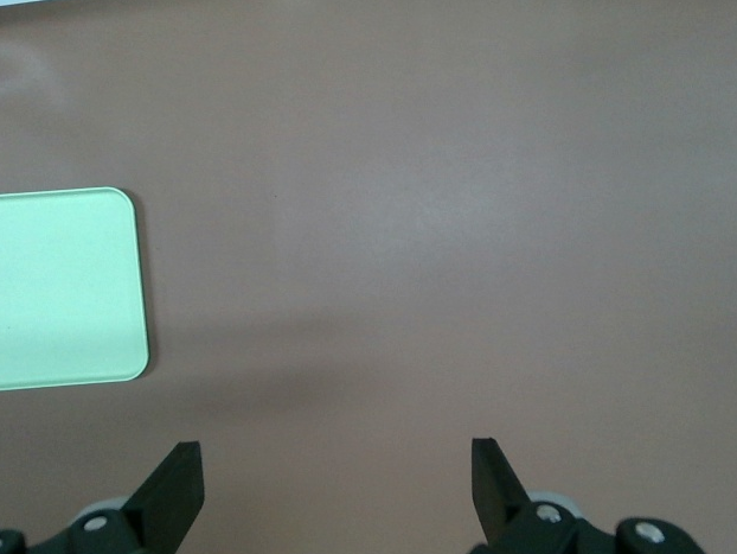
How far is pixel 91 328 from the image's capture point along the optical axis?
2.052 feet

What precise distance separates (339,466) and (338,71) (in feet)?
1.784

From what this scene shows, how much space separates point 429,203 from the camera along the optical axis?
0.627 metres

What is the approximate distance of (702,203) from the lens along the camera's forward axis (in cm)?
63.1

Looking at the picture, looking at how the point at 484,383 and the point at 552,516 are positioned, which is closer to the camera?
the point at 552,516

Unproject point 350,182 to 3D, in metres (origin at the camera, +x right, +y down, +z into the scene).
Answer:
(-0.025, -0.129, 0.624)

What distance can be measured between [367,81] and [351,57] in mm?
39

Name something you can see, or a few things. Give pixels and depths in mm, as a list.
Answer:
- tray (57, 290): 623 mm

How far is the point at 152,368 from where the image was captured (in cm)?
63.3

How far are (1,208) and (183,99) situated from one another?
11.36 inches

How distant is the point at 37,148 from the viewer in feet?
2.021

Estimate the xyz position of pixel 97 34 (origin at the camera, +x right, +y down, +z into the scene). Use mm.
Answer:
(-363, -324, 609)

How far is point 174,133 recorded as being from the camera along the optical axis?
61.7 cm

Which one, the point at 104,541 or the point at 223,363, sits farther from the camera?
the point at 223,363

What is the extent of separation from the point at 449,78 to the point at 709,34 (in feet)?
1.172

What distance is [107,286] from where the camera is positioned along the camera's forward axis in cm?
62.4

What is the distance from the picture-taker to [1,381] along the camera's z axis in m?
0.627
